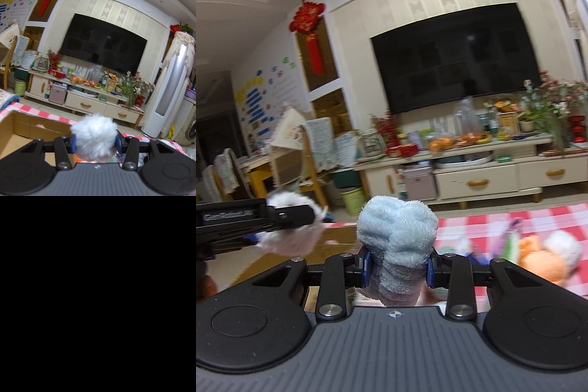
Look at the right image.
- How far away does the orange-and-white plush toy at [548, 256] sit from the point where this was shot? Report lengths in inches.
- Roughly 9.8 in
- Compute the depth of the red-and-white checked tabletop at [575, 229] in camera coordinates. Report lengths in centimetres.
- Roughly 32.9 cm
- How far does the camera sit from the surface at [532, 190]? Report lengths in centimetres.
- Roughly 120.8 cm
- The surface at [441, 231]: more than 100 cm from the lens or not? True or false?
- False
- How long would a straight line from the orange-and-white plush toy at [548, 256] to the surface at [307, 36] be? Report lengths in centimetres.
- Roughly 236.4 cm
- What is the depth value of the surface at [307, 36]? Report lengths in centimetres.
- Roughly 161.5 cm
